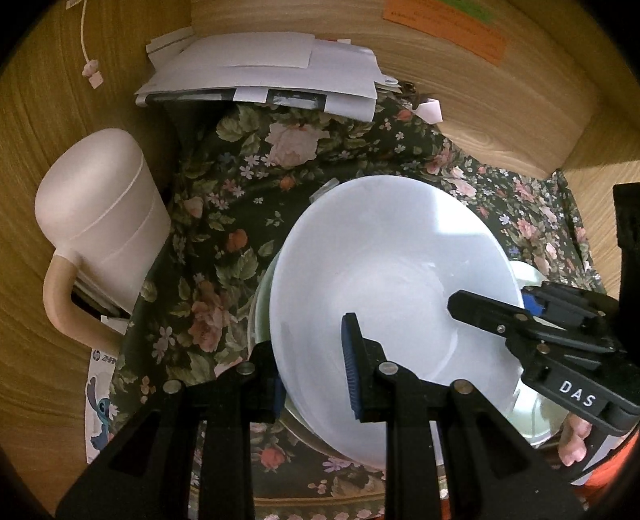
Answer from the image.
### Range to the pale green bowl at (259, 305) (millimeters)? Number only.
117

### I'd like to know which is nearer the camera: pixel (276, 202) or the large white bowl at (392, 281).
large white bowl at (392, 281)

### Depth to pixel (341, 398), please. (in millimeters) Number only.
103

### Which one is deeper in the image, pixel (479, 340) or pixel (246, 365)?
pixel (479, 340)

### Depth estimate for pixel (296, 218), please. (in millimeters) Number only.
237

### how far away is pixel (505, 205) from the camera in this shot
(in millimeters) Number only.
321

